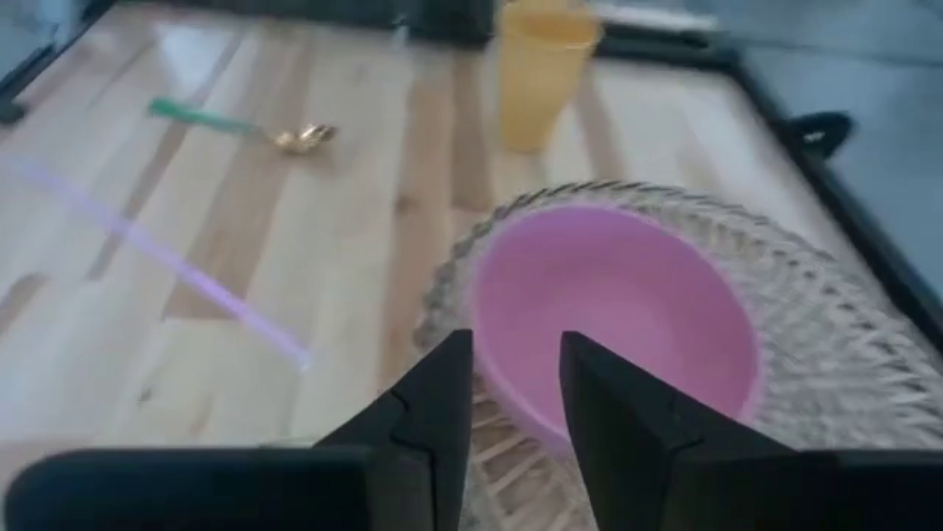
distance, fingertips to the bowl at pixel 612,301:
204 mm
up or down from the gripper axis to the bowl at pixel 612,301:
down
